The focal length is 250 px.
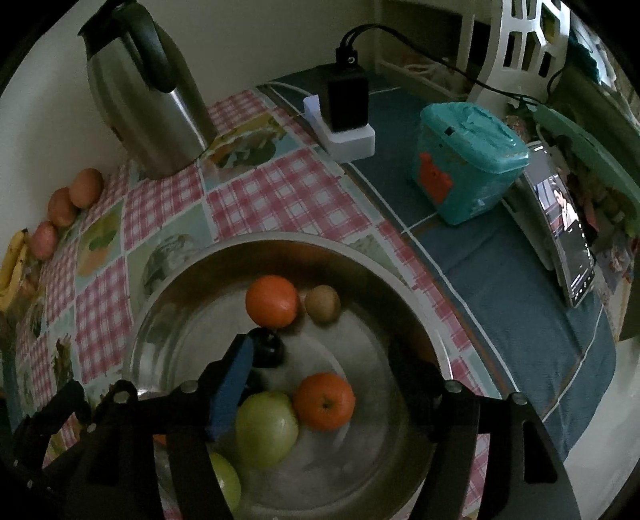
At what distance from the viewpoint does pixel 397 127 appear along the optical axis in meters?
0.259

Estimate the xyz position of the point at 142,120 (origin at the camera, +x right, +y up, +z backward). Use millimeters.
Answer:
(-207, 181, -188)

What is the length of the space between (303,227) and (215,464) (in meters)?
0.199

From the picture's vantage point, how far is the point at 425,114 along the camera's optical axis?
0.482 ft

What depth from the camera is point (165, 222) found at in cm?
23.4

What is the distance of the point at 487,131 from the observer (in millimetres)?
127

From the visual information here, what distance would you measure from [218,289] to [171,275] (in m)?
0.041

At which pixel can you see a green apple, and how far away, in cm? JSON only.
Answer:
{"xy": [266, 428], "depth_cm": 11.8}

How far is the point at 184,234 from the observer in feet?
0.733

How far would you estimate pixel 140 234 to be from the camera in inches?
9.22

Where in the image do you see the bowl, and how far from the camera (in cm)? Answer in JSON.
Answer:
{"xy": [180, 288], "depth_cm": 17.0}

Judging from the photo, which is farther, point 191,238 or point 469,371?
point 191,238

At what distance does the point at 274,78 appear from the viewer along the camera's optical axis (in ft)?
1.160

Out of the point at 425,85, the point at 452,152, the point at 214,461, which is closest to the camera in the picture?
the point at 214,461

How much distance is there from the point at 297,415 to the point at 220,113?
1.415ft

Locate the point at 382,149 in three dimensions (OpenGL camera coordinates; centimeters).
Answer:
(7.0, 13.9, -24.2)

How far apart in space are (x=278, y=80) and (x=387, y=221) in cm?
37.4

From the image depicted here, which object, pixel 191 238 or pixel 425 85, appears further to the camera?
pixel 425 85

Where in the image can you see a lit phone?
(568, 232)

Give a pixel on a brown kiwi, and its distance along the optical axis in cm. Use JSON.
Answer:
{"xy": [322, 303], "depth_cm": 16.3}

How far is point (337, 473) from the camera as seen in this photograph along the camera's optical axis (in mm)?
131

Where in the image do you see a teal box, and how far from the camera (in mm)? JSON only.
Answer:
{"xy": [468, 160], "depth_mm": 131}
